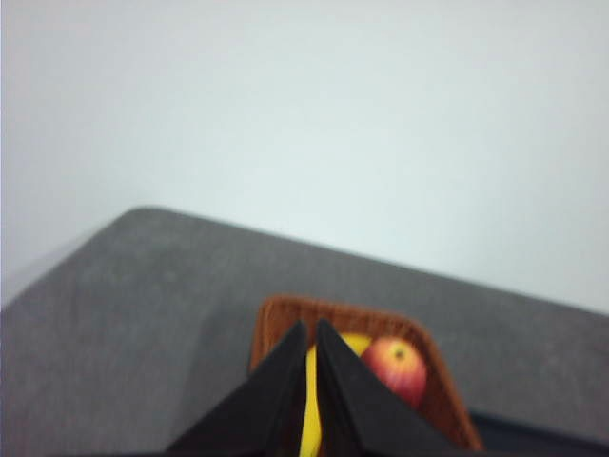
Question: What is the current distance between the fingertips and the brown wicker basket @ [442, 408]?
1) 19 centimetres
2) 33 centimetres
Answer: 2) 33 centimetres

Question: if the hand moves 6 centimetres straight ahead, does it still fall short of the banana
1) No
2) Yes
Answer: 2) Yes

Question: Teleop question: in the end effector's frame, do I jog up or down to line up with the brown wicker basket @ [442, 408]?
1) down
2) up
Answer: 1) down

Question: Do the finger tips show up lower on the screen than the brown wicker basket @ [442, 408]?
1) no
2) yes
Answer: 1) no

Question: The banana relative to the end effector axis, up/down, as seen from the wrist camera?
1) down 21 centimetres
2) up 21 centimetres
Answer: 1) down 21 centimetres

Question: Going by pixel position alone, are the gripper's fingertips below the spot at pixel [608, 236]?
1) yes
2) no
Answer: 1) yes

